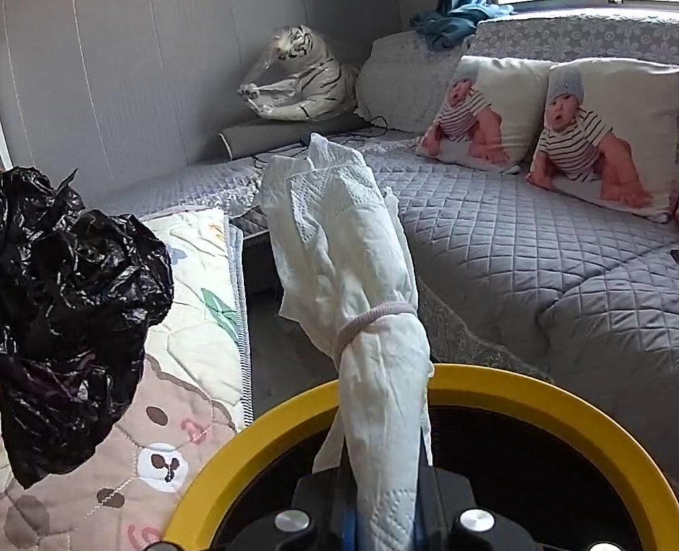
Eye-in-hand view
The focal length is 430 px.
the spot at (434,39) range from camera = 153.6cm
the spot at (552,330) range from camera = 49.5cm
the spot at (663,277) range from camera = 47.3cm
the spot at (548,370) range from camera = 50.5cm
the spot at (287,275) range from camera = 14.7cm
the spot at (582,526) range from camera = 18.9cm
